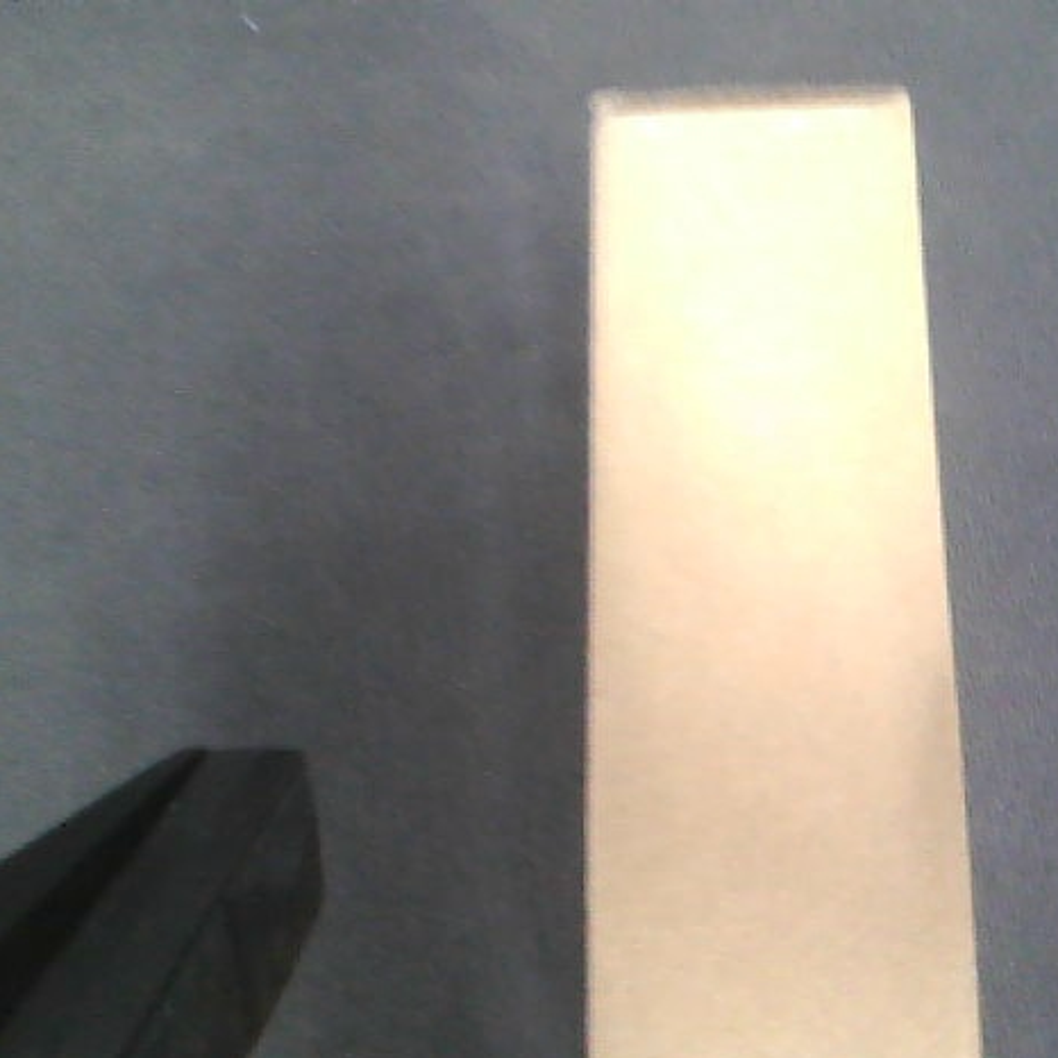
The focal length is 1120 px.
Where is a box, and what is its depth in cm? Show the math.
Location: (766, 568)
Edges: (589, 590), (945, 590)
Apparent span = 945 - 589 = 356 px
Real span ≈ 5.0 cm
Depth = focal length * real span / apparent span = 1120 * 5.0 / 356 = 15.7 cm
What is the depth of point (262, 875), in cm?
9.3
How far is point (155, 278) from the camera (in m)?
0.316
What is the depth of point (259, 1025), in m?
0.094
